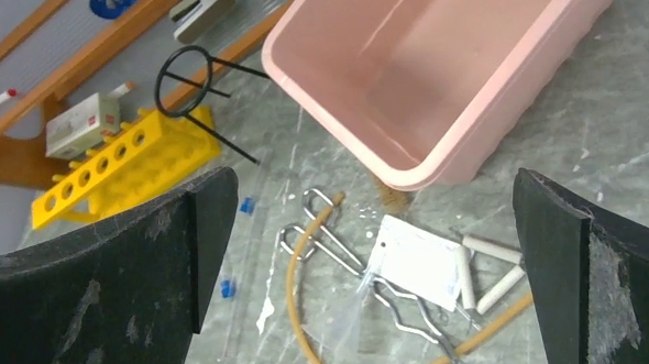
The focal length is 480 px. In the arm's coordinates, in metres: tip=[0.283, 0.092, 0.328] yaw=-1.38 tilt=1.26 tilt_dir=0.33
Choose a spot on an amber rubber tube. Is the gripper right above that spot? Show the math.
Amber rubber tube: at (521, 305)
Going straight down, the gripper lands at: (537, 256)
Offset right in the image ≈ -0.017 m
Offset up in the image ≈ -0.041 m
Image right, in the arm's axes = (cos(yaw), sin(yaw)) = (cos(-1.38), sin(-1.38)) = (0.190, -0.982)
Image up, in the arm's axes = (-sin(yaw), cos(yaw)) = (0.982, 0.190)
Move = offset right × image right + offset up × image up = -0.017 × (0.190, -0.982) + (-0.041) × (0.982, 0.190) = (-0.043, 0.009) m
New position = tip + move = (0.283, 0.092) + (-0.043, 0.009) = (0.240, 0.101) m
Length of the move = √((-0.043)² + 0.009²) = 0.044 m
Lined up (within 0.02 m)? 0.044 ≥ 0.02, so no
